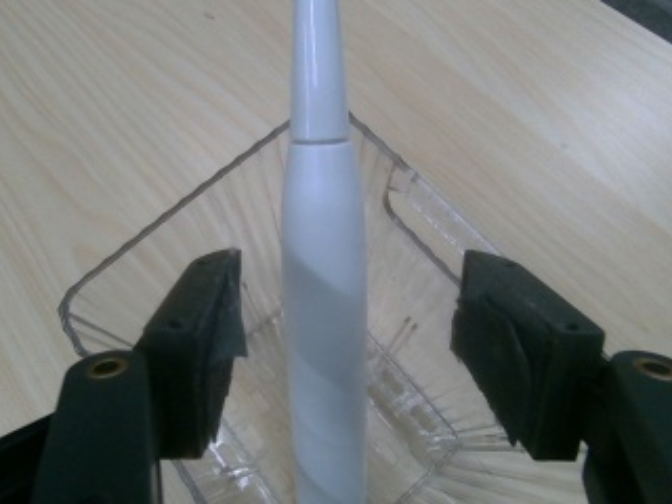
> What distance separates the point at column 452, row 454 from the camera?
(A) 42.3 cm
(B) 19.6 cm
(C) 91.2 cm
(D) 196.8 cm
(B)
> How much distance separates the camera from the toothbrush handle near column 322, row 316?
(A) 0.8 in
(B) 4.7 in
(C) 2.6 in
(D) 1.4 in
(B)
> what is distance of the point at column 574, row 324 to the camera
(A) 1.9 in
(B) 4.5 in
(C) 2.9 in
(C)
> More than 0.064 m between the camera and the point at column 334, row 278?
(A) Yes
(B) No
(A)
